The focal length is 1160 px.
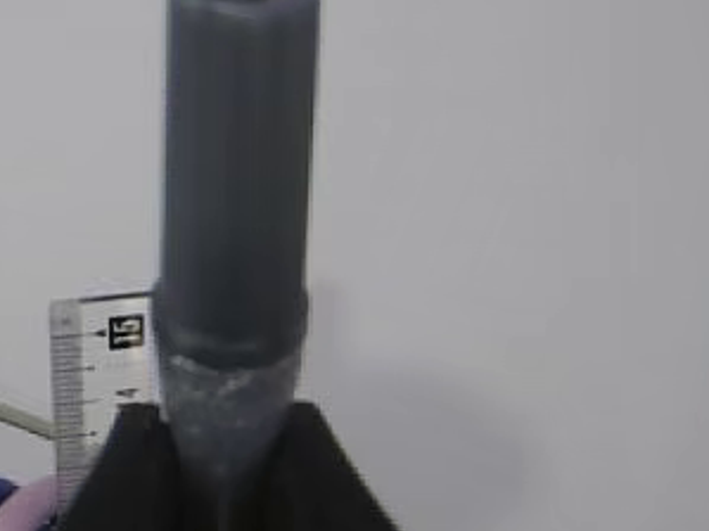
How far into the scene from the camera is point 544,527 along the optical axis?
0.301m

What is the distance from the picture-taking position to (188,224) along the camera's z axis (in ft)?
0.304

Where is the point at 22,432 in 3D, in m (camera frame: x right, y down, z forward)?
(-0.088, 0.045, 0.305)

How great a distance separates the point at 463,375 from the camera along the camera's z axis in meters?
0.328

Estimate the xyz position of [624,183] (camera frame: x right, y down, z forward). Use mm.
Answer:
(85, -26, 383)

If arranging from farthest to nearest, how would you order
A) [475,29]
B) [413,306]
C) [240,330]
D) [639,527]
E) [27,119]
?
1. [475,29]
2. [27,119]
3. [413,306]
4. [639,527]
5. [240,330]

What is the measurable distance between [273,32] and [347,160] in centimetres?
29.7

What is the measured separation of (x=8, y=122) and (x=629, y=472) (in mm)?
221

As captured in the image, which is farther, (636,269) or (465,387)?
(636,269)

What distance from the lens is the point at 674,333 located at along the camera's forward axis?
13.56 inches

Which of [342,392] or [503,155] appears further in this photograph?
[503,155]

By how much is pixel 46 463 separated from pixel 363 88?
0.175 metres

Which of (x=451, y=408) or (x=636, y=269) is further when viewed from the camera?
(x=636, y=269)

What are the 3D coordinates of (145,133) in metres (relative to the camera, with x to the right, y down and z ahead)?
(-0.069, -0.044, 0.381)

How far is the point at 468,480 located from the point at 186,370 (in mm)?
217

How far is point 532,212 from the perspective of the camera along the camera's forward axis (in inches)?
14.61

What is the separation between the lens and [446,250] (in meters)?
0.358

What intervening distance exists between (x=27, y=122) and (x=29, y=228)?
0.161 feet

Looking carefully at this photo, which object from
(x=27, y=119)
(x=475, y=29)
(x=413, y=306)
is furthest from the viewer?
(x=475, y=29)

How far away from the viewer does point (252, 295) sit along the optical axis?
0.095 m

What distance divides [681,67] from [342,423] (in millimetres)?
195

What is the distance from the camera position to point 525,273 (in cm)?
35.4

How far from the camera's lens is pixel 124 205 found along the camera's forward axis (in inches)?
14.15
